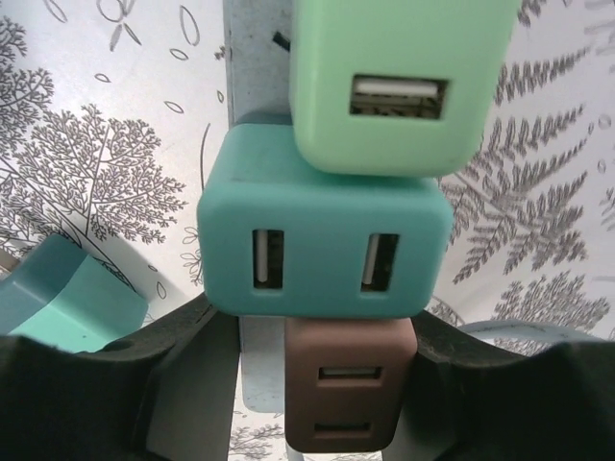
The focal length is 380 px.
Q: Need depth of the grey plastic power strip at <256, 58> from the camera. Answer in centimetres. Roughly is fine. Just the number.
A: 8
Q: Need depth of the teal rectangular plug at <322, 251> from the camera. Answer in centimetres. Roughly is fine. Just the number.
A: 7
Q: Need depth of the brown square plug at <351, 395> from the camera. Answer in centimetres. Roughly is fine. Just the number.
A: 8
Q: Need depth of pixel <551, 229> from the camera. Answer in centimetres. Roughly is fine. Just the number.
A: 15
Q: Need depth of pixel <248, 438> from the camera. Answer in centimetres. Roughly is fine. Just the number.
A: 21
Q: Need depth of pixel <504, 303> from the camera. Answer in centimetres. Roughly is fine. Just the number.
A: 17
